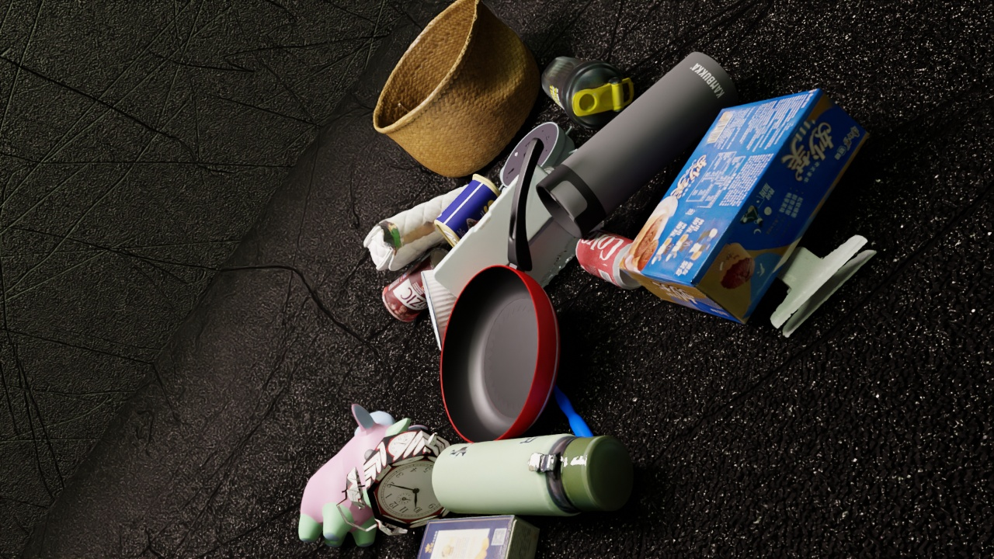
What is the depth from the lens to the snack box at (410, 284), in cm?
115.7
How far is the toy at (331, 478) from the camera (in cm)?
95.8
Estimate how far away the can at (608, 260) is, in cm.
81.9
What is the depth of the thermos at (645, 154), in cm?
83.0
